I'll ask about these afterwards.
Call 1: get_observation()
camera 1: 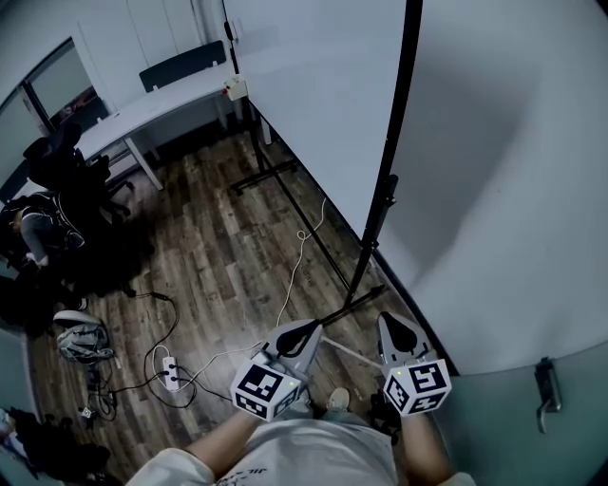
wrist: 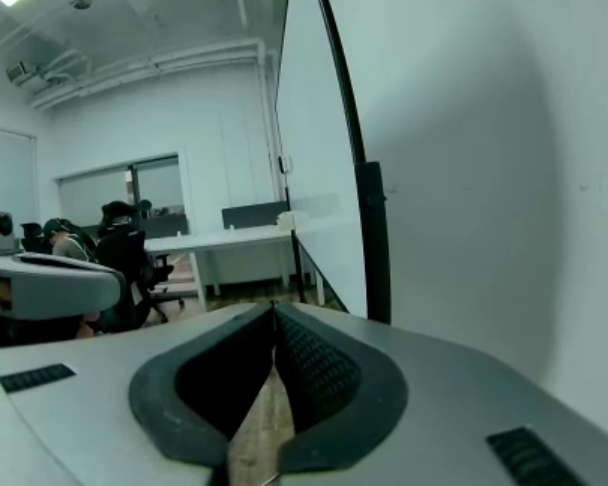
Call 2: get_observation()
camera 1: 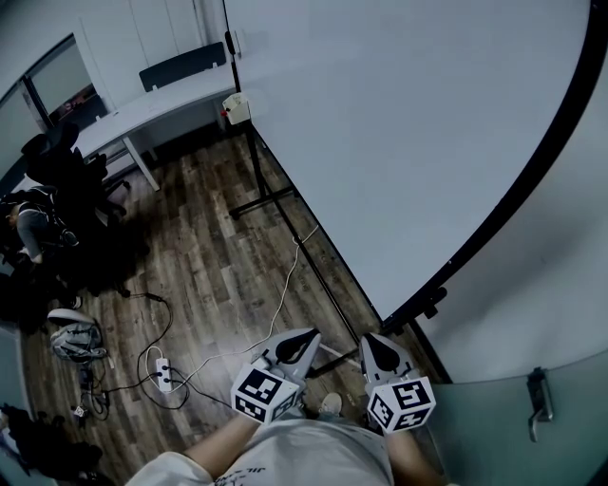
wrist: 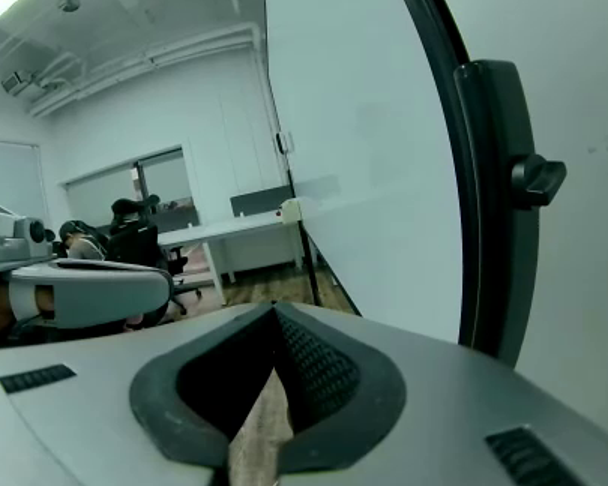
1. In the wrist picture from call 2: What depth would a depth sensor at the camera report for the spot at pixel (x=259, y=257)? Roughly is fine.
Roughly 2.78 m.
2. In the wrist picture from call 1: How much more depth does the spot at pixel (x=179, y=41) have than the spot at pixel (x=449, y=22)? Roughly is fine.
It's 1.58 m deeper.
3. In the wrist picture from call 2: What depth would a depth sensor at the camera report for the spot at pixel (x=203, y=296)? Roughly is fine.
Roughly 2.46 m from the viewpoint.
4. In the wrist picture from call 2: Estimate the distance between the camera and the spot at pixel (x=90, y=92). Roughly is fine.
The spot at pixel (x=90, y=92) sits about 1.72 m away.
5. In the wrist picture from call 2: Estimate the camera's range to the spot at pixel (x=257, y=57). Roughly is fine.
I'd say 2.08 m.
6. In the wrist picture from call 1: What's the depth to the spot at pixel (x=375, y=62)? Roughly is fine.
Looks like 0.77 m.
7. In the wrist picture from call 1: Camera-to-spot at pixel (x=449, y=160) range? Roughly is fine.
0.59 m.
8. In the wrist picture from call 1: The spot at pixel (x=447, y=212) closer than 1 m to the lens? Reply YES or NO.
YES
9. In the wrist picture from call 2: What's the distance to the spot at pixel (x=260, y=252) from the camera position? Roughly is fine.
About 2.76 m.
